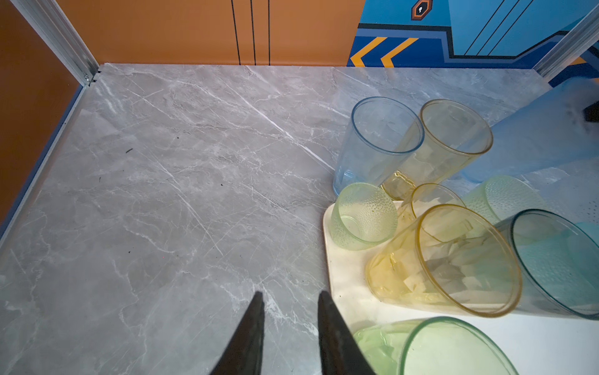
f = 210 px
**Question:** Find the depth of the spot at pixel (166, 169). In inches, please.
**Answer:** 13.7

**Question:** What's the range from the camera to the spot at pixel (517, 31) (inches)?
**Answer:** 21.0

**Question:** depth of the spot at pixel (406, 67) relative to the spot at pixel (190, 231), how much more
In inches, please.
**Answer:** 10.8

